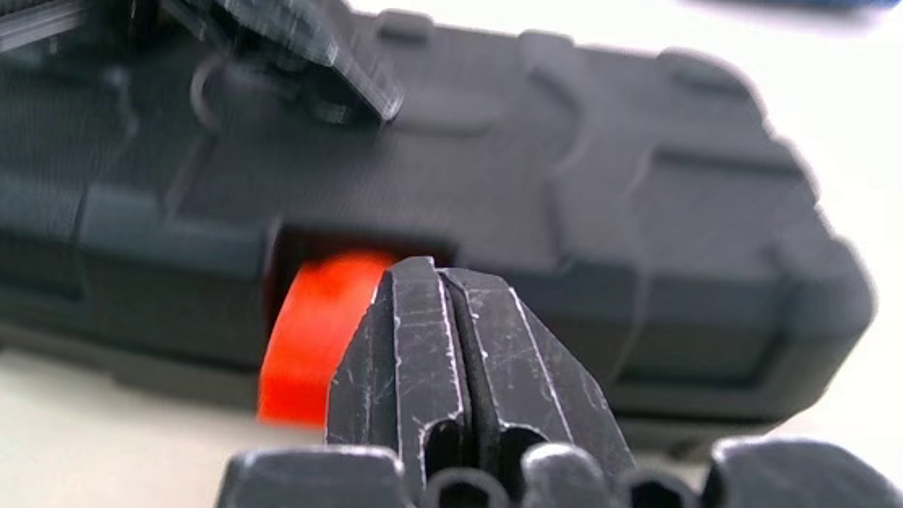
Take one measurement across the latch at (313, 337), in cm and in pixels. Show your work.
Physical span ≈ 3.6 cm
Edges: (277, 424), (349, 254)
Apparent span = √((349 − 277)² + (424 − 254)²) = 185 px
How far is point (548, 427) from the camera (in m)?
0.063
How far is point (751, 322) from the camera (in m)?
0.132
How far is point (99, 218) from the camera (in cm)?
12.5
